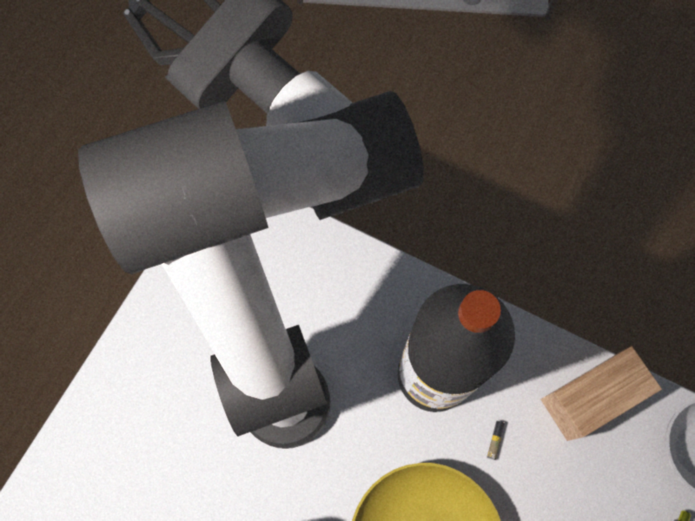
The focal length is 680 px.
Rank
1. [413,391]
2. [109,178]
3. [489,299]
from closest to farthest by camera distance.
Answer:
[109,178]
[489,299]
[413,391]

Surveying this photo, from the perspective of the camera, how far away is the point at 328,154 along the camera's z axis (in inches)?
18.46

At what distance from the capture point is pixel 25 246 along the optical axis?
1.843 meters

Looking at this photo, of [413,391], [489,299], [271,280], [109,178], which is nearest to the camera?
[109,178]

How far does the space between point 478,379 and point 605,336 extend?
1.302 m

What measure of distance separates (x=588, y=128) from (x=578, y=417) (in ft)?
4.584

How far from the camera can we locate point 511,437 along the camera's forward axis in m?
0.792

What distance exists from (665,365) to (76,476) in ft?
4.812

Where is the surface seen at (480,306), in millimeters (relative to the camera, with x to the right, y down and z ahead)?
(102, 36, 522)

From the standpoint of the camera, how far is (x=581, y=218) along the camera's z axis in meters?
1.860

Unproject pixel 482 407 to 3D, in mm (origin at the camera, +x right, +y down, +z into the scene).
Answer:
(159, 174, 803)

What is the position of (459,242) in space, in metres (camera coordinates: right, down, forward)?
(0.302, -0.048, 1.839)

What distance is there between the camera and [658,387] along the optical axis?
0.751m

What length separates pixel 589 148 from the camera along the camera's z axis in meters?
1.929

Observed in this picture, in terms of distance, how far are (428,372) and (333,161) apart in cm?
23.1

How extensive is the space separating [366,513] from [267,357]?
30.0cm

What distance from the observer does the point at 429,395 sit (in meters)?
0.696

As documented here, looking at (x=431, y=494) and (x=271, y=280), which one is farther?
(x=271, y=280)

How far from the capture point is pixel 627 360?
2.495ft

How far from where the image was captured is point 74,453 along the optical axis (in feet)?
2.589

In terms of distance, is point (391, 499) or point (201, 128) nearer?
point (201, 128)

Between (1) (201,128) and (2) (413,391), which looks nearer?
(1) (201,128)

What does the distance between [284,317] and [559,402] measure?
0.336 meters
